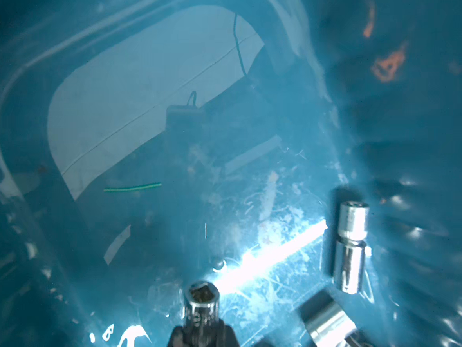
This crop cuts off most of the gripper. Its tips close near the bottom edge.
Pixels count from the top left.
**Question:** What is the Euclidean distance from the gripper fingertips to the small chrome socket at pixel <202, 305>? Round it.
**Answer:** 2 cm

